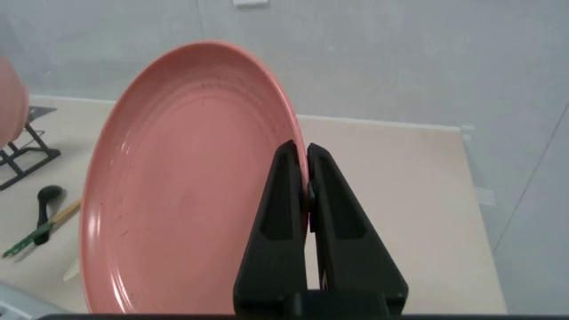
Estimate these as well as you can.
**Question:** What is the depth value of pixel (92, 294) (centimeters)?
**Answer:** The depth is 16.8 centimeters.

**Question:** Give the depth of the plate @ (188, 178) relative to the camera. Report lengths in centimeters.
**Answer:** It's 16.7 centimeters away.

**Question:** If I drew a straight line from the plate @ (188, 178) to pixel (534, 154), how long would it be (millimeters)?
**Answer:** It comes to 727 millimeters.

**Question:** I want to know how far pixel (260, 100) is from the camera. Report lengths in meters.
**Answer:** Estimated at 0.142 meters.

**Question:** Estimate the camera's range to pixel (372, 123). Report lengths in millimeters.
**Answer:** Maybe 679 millimeters.

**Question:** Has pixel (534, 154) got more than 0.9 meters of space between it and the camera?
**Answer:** no

